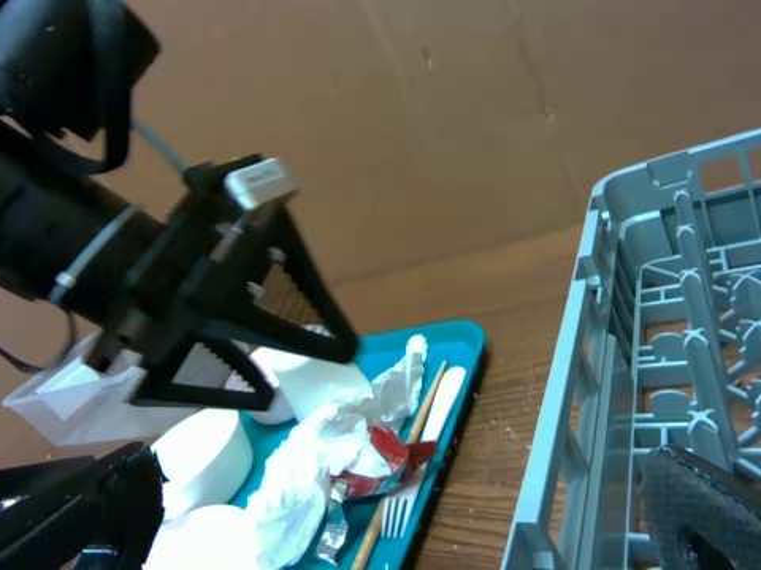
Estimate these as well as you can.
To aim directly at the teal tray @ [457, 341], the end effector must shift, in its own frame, down.
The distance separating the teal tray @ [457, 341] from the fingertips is 40 centimeters.
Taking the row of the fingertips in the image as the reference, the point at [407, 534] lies below it.
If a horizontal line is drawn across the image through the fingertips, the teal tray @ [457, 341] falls above it.
